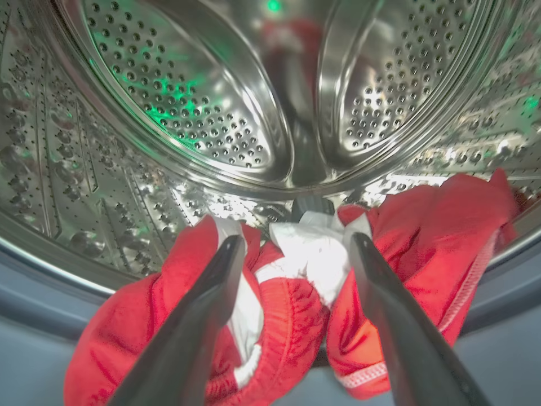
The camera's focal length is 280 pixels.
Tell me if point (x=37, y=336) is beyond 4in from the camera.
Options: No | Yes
Yes
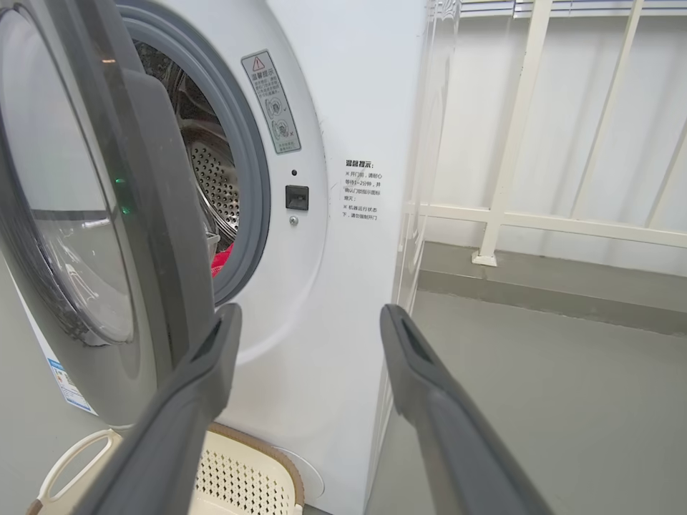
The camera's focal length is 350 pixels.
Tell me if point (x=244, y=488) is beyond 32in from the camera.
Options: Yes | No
No
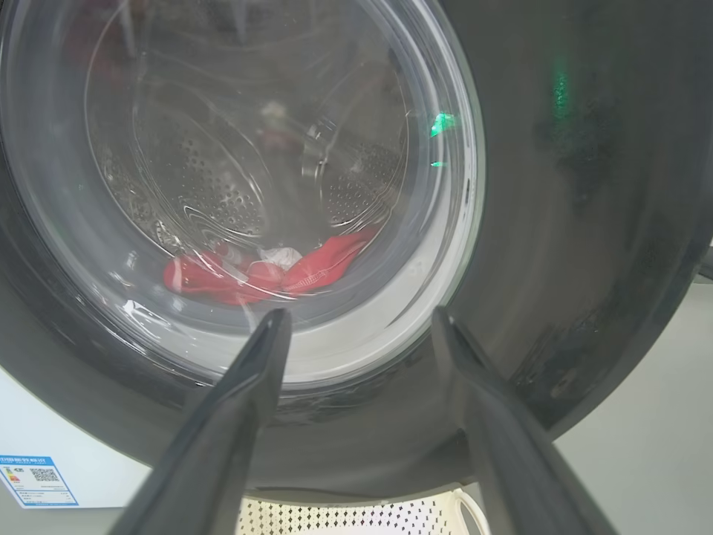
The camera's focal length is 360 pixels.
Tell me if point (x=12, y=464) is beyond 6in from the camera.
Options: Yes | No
Yes
